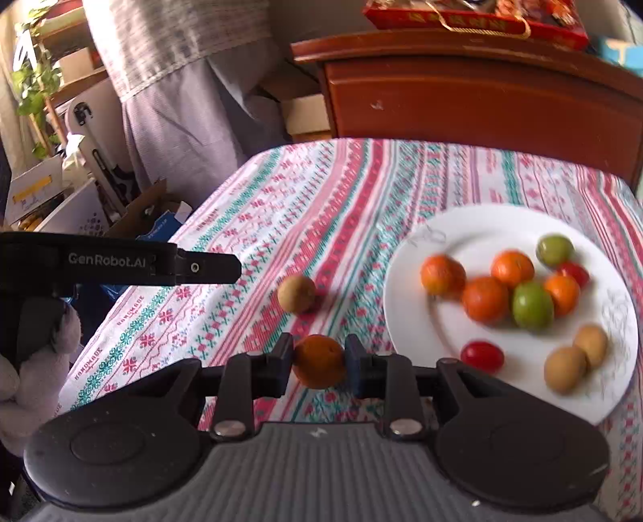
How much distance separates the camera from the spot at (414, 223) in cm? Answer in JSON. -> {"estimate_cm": 25.6}
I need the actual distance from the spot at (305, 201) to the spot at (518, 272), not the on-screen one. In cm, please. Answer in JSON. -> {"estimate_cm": 23.1}
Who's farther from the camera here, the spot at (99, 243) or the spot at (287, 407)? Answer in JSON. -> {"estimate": "spot at (287, 407)"}
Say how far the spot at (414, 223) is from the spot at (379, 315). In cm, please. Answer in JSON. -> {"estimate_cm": 10.1}
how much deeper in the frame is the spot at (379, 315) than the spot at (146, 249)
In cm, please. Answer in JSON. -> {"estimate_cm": 8.8}
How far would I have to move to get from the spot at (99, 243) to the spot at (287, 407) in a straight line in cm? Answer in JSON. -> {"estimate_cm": 13.6}
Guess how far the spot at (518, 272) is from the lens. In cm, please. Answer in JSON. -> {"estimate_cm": 16.6}
